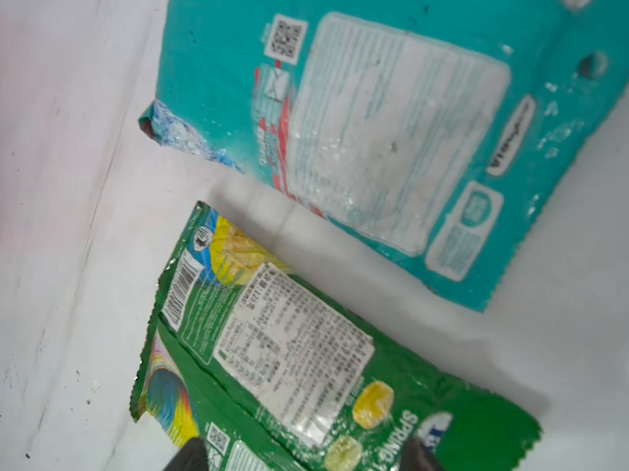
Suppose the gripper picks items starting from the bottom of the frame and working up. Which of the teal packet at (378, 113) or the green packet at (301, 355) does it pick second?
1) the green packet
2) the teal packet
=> 2) the teal packet
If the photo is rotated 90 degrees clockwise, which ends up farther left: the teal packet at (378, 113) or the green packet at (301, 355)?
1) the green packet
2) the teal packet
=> 1) the green packet
